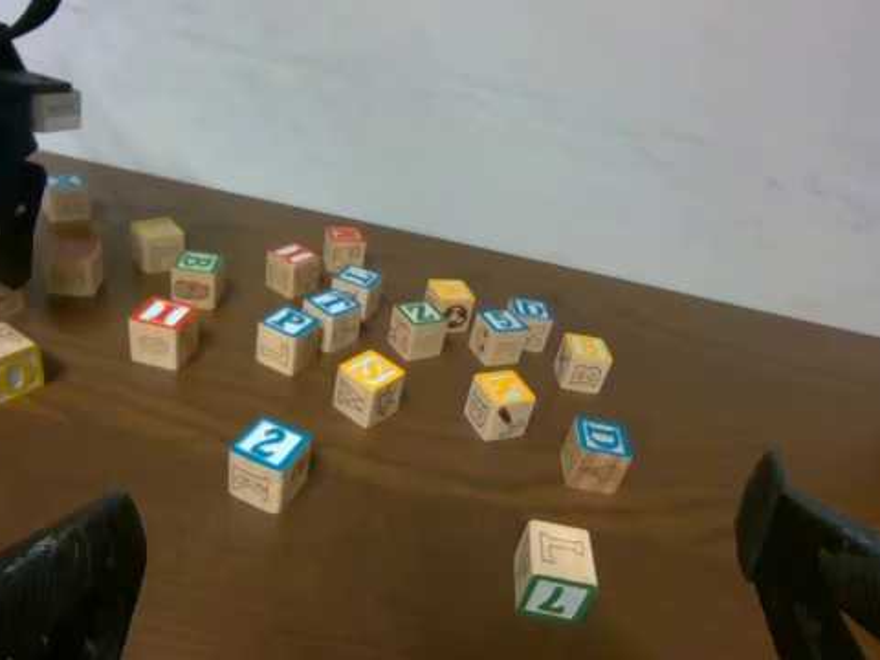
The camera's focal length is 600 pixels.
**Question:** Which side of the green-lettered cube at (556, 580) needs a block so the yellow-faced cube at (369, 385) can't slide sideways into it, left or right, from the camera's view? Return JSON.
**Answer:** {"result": "left"}

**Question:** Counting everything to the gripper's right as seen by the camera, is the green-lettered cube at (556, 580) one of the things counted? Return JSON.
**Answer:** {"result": "yes"}

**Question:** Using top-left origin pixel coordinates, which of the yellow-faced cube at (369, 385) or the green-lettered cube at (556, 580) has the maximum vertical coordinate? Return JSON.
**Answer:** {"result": "the green-lettered cube"}

